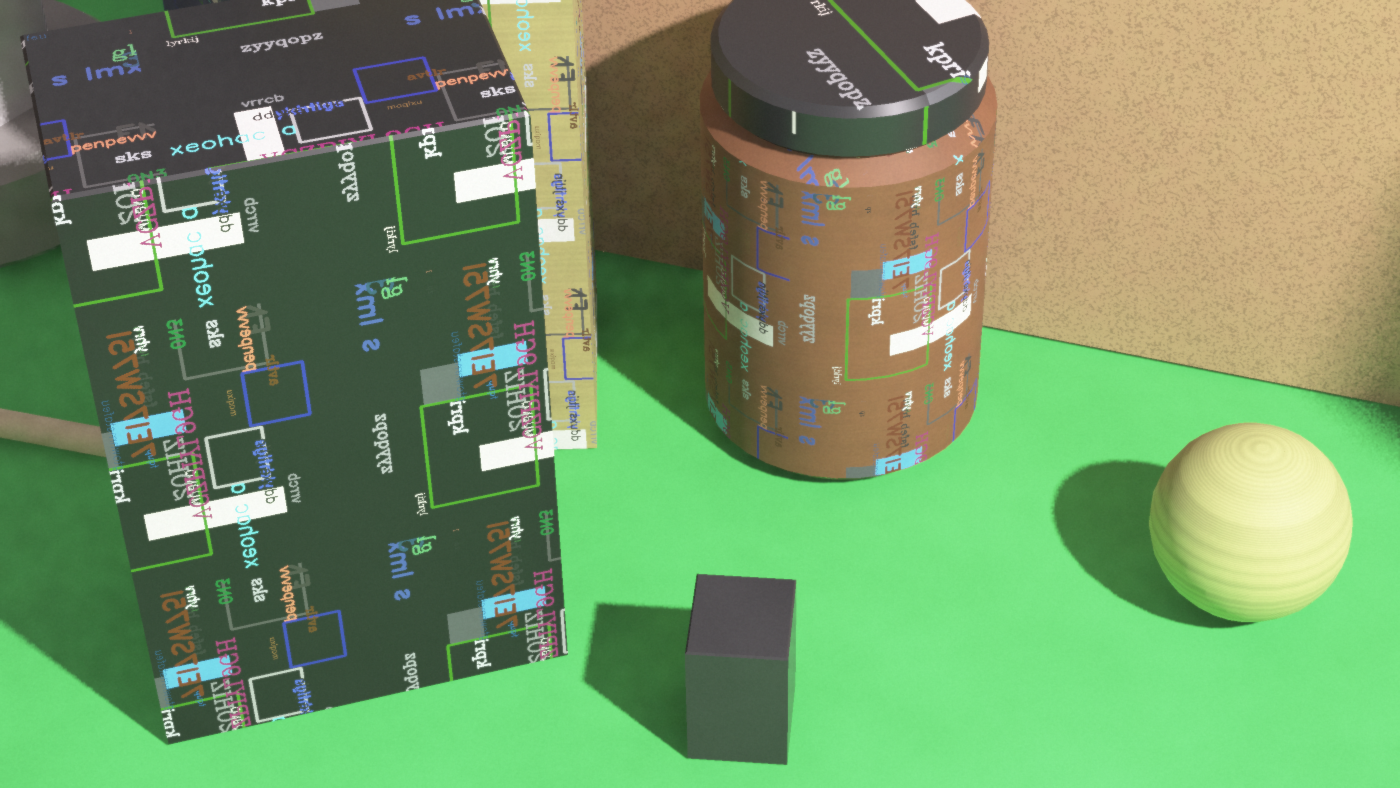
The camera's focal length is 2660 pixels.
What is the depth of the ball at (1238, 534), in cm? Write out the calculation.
Physical size ≈ 4.8 cm
Opposite edges: (1180, 593), (1321, 452)
Apparent size = √((1321 − 1180)² + (593 − 452)²) = 199 px
Distance = focal length × physical size ÷ apparent size = 2660 × 4.8 ÷ 199 = 64.2 cm
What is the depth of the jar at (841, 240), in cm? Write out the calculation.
Physical size ≈ 7.2 cm
Opposite edges: (702, 240), (987, 240)
Apparent size = 987 − 702 = 285 px
Distance = focal length × physical size ÷ apparent size = 2660 × 7.2 ÷ 285 = 67.2 cm
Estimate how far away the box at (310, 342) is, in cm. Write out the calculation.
Physical size ≈ 9.9 cm
Opposite edges: (92, 390), (542, 293)
Apparent size = √((542 − 92)² + (390 − 293)²) = 460 px
Distance = focal length × physical size ÷ apparent size = 2660 × 9.9 ÷ 460 = 57.2 cm
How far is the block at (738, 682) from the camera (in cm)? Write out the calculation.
Physical size ≈ 4.5 cm
Opposite edges: (734, 761), (745, 576)
Apparent size = √((745 − 734)² + (761 − 576)²) = 185 px
Distance = focal length × physical size ÷ apparent size = 2660 × 4.5 ÷ 185 = 64.7 cm
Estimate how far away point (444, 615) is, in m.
0.639
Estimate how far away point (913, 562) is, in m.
0.684
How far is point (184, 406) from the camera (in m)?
0.576
